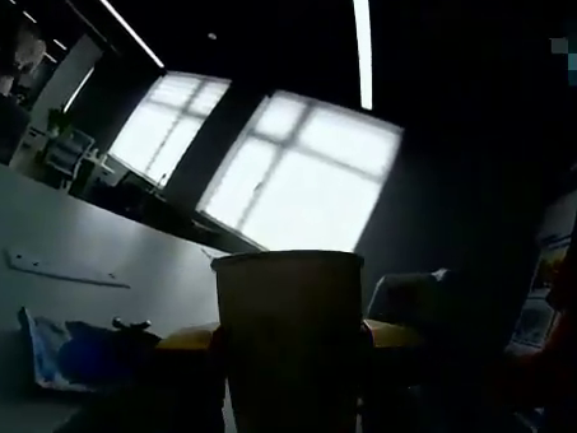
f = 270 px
**Work out how far the spot at (217, 212) is from the camera's viewpoint. Answer in m. No need to be exact. Format: JSON**
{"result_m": 2.9}

**What depth would a depth sensor at the camera report for the spot at (280, 305) in m? No need to be exact. Format: JSON**
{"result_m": 0.1}

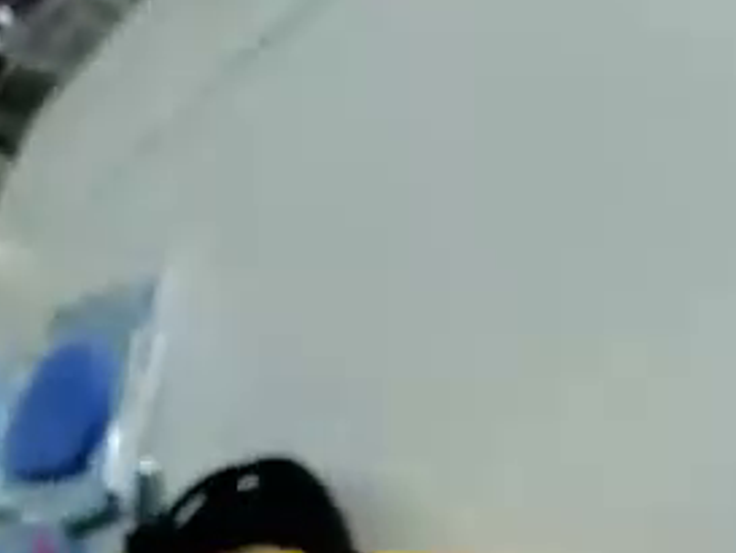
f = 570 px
**Work out how far the spot at (281, 33) is from the camera's viewpoint. Answer in m. No need to be exact. Format: JSON**
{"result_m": 0.3}

**What depth would a depth sensor at the camera report for the spot at (688, 551) in m? No need to be exact. Format: JSON**
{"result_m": 0.1}

